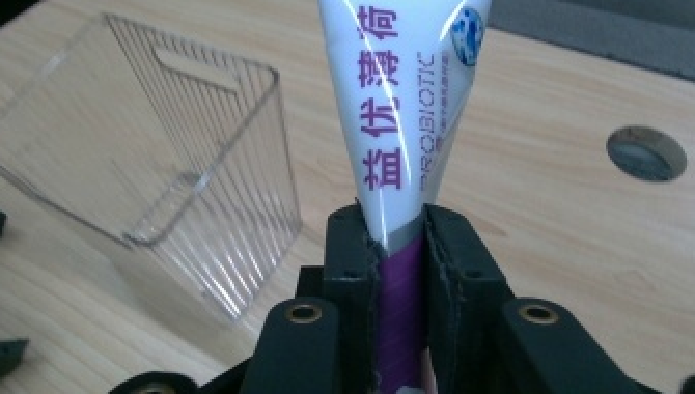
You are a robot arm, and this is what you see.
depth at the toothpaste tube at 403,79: 9 centimetres
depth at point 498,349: 7 centimetres
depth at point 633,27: 128 centimetres
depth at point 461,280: 8 centimetres
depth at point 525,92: 34 centimetres
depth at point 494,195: 29 centimetres
